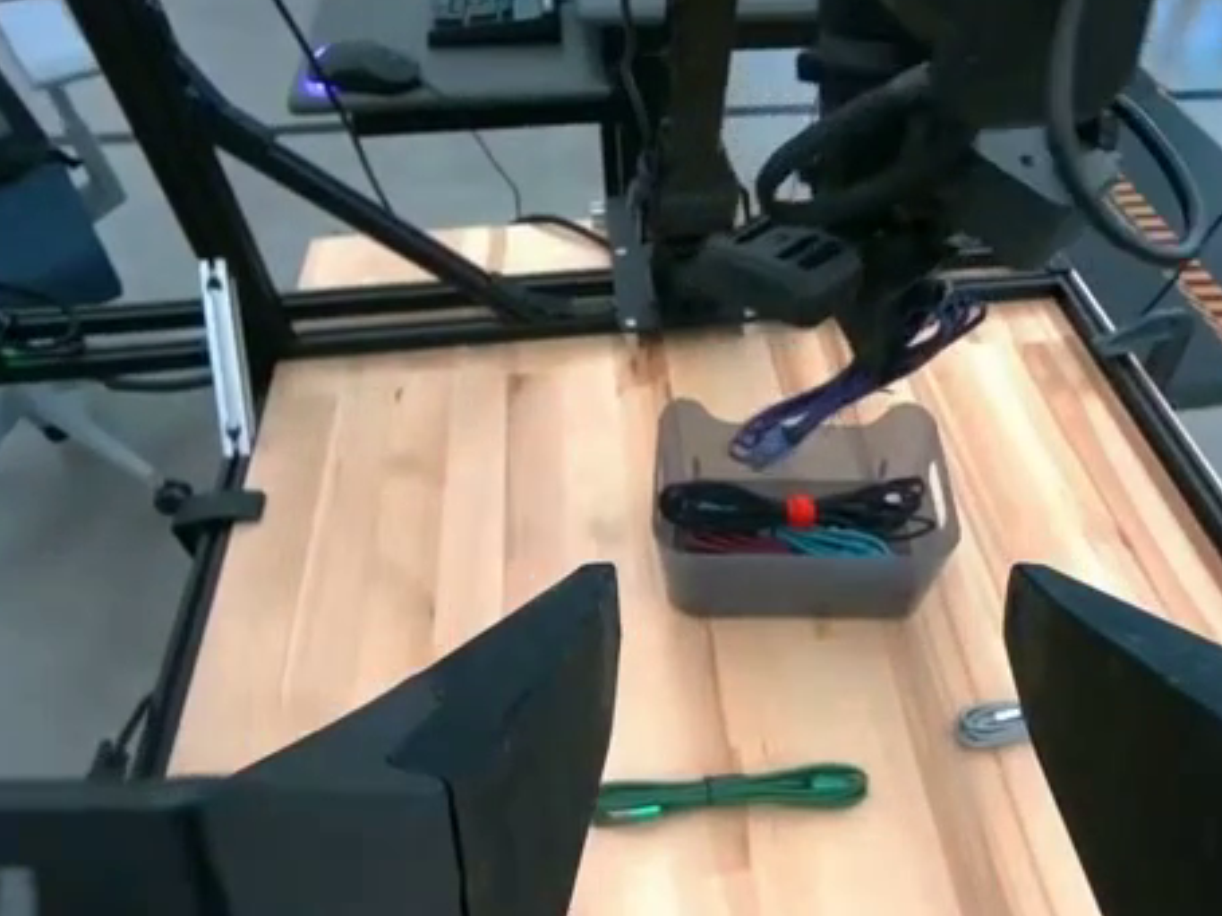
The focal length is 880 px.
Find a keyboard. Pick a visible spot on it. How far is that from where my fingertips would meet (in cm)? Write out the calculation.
Where the fingertips would meet: at (826, 598), depth ≈ 10.9 cm
Keyboard: at (495, 1), depth ≈ 105.4 cm
Forward = object depth - fingertip depth = 105.4 - 10.9 = 94.5 cm
Right of the fingertips ≈ -30.8 cm
Down from the fingertips ≈ -56.1 cm
Straight-line distance = sqrt(forward^2 + right^2 + down^2) = sqrt(94.5^2 + (-30.8)^2 + (-56.1)^2) = 114.1 cm
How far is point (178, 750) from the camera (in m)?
0.52
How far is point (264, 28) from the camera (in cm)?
300.5
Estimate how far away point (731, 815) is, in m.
0.51
